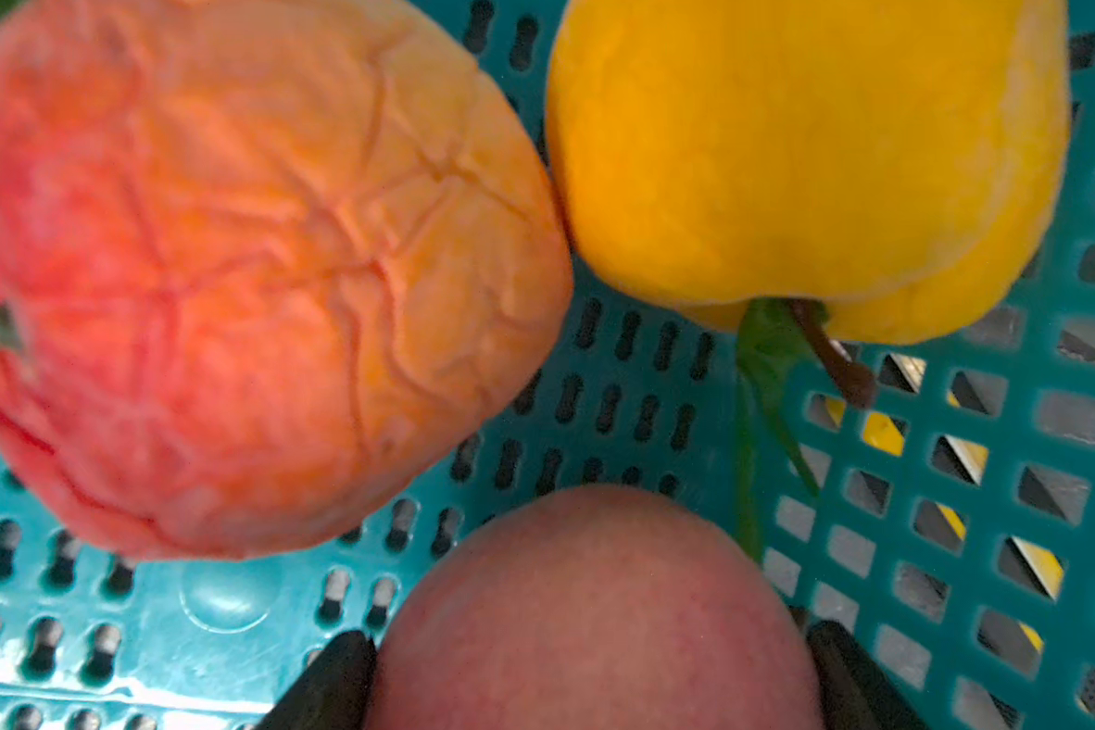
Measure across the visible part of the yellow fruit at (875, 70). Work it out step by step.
Real size ≈ 6.4 cm
Endpoints: (555, 40), (1069, 89)
Apparent size = √((1069 − 555)² + (89 − 40)²) = 516 px
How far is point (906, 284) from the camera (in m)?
0.080
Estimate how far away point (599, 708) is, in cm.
7.0
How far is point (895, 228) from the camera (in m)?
0.073
